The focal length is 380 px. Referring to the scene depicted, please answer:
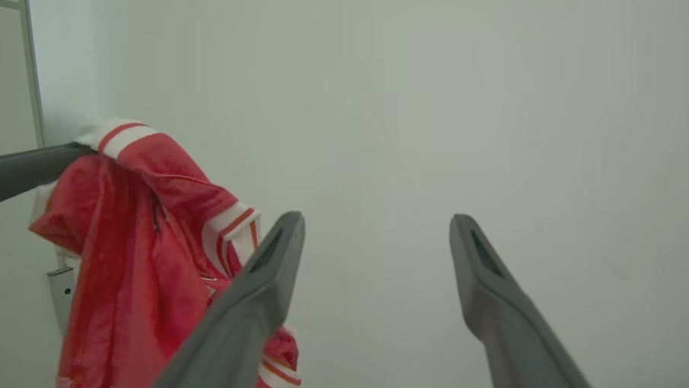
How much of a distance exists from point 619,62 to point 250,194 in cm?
63.5

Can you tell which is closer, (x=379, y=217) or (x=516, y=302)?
(x=516, y=302)

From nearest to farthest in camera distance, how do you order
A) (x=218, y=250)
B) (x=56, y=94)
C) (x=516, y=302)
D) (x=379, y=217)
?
(x=516, y=302) < (x=218, y=250) < (x=379, y=217) < (x=56, y=94)

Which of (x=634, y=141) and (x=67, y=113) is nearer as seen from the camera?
(x=634, y=141)

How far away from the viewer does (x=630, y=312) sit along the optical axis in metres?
0.476

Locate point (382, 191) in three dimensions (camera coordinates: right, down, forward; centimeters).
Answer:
(6.1, -0.4, 61.8)

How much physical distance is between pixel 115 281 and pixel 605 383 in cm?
63.9

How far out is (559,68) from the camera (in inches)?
18.57

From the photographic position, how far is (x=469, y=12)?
20.17 inches

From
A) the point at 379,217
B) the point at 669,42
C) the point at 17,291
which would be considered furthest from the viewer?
the point at 17,291

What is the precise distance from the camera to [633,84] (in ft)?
1.426

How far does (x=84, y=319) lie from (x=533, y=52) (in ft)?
1.809

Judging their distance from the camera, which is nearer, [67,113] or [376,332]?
[376,332]

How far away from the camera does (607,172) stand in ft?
1.523

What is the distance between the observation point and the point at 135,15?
80.1cm

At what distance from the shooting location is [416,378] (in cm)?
64.8

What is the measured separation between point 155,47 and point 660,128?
0.893 metres

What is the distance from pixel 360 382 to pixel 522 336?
0.718m

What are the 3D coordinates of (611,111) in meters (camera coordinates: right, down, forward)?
(0.349, -0.109, 0.451)

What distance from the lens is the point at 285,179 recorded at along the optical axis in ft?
2.300

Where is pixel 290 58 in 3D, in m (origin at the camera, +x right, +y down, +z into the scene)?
(-0.093, -0.233, 0.654)

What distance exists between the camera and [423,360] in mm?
636

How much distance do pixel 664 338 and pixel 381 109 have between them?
0.534 metres
